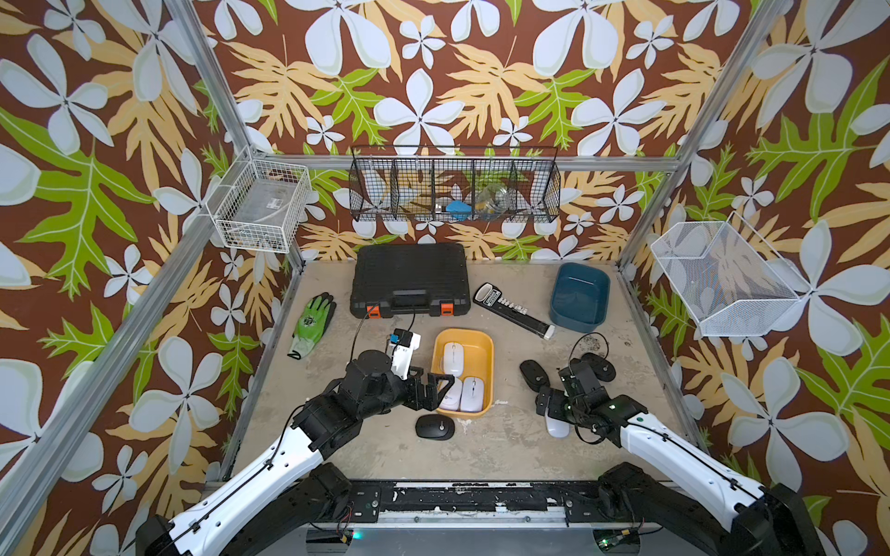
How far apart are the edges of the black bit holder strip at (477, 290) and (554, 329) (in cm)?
27.2
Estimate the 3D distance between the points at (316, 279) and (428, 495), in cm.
77.0
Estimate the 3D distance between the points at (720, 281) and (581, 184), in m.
0.444
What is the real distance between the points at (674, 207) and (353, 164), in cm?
93.6
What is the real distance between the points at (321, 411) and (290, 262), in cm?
84.1
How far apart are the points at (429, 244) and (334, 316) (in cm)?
40.7
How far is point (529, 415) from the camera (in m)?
0.884
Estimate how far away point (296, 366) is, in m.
0.976
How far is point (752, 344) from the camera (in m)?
0.738
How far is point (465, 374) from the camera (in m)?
0.945
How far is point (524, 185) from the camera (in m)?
0.990
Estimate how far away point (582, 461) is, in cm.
81.4
